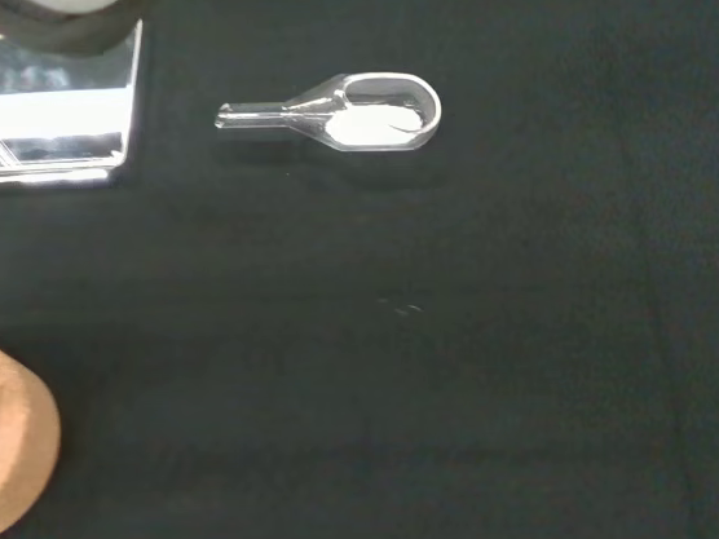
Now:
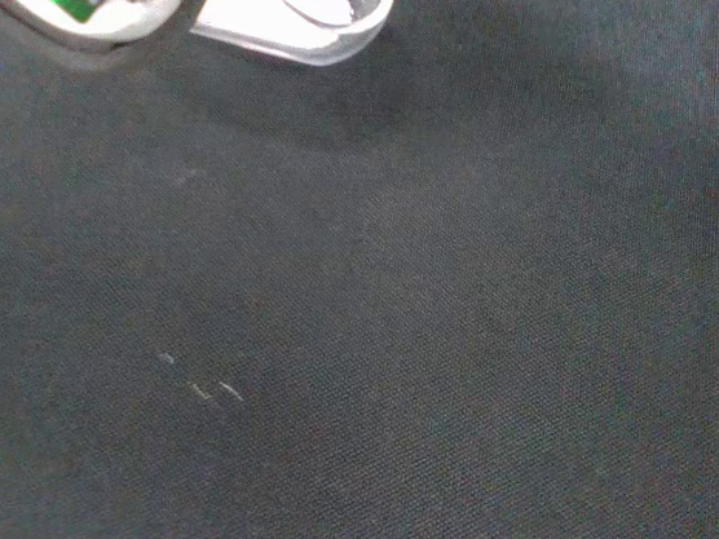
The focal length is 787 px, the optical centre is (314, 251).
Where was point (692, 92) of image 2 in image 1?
[604, 110]
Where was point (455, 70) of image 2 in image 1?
[479, 132]
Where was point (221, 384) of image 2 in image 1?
[409, 306]
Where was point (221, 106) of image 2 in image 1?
[369, 181]
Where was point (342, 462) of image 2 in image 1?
[475, 325]
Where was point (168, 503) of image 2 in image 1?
[401, 360]
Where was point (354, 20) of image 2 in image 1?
[424, 125]
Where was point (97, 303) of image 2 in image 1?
[341, 284]
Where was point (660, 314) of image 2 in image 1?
[612, 223]
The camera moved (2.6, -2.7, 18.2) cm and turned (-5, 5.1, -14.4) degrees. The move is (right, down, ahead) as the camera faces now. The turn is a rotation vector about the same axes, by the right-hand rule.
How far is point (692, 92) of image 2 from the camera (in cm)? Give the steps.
In image 1: (604, 110)
Lens distortion: small
Without the rotation = (604, 110) rotated by (5, -5.1, 14.4) degrees = (565, 111)
Disparity in x = 565 - 692 = -127 px
Pixels from centre = 565 - 314 = 251 px
Depth = (focal length · move right - pixels from centre · move ahead) / disparity = (787 · 2.6 - 251 · 18.2) / (-127) = (2046.2 - 4568.2) / (-127) = -2522 / (-127) = 19.9 cm
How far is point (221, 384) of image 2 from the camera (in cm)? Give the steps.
In image 1: (409, 306)
Lens distortion: small
Without the rotation = (409, 306) rotated by (5, -5.1, 14.4) degrees = (331, 251)
Disparity in y = 251 - 384 = -133 px
Pixels from centre = 251 - 251 = 0 px
Depth = (focal length · move down - pixels from centre · move ahead) / disparity = (787 · (-2.7) - 0 · 18.2) / (-133) = (-2124.9 - 0) / (-133) = -2124.9 / (-133) = 16.0 cm
